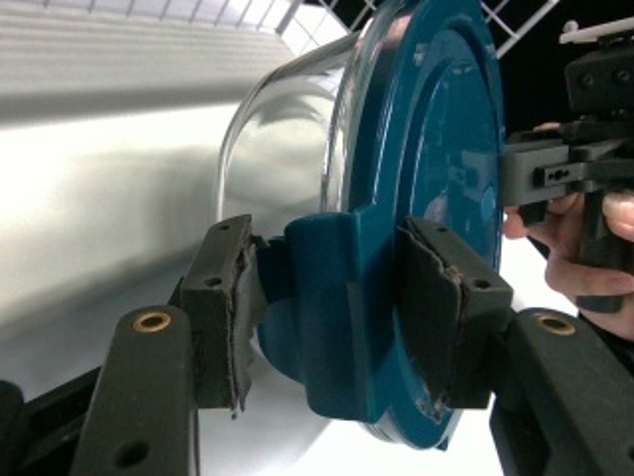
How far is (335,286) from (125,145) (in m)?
0.149

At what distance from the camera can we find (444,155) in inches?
6.49

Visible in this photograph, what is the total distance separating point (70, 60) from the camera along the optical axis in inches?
8.02

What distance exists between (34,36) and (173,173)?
9.5cm

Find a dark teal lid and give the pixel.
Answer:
[430, 149]

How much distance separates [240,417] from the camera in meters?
0.173

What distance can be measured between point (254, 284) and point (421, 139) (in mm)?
64

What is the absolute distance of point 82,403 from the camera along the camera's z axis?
0.064 meters

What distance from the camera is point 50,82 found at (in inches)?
7.42

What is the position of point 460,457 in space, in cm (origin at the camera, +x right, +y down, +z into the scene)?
(7.7, 11.9, 23.8)

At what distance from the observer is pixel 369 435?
0.208 metres

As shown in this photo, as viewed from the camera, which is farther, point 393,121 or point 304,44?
point 304,44

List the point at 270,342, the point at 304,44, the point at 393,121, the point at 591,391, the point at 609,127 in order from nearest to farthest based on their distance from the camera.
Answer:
the point at 591,391, the point at 393,121, the point at 270,342, the point at 609,127, the point at 304,44

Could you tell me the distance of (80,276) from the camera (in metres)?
0.151

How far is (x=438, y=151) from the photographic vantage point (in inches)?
6.24

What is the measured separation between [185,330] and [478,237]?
160 mm

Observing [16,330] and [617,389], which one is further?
[16,330]

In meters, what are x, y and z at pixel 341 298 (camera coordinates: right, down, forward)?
(0.005, 0.013, 0.095)
